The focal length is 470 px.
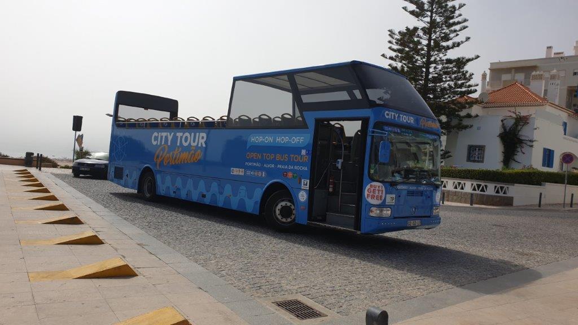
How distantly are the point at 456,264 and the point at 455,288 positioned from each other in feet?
5.85

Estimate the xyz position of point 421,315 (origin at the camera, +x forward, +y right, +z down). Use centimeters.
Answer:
(500, 142, 163)

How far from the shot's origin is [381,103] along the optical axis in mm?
8328

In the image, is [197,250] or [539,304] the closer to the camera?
[539,304]

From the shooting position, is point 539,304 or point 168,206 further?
point 168,206

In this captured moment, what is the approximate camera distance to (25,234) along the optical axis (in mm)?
7539

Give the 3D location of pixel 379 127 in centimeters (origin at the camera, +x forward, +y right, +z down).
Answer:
(822, 157, -62)

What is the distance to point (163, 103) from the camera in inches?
656

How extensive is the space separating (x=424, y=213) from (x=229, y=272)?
14.3ft

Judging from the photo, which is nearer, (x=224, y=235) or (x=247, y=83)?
(x=224, y=235)

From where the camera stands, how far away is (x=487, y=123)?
3359cm

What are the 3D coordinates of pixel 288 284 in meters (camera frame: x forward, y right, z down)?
(5.86, -0.01, 1.52)

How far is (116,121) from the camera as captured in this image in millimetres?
16016

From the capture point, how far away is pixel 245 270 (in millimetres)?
6332

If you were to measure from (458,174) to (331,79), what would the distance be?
19490mm

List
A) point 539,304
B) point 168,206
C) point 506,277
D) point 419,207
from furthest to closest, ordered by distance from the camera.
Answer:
point 168,206 > point 419,207 > point 506,277 > point 539,304

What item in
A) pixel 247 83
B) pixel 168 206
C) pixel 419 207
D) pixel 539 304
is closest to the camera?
pixel 539 304

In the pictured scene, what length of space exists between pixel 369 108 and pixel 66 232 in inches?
223

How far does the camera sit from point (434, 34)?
34.9 m

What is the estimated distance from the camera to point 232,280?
19.0 feet

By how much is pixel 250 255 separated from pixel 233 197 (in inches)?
142

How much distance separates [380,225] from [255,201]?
320 centimetres

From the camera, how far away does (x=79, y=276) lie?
17.1 ft
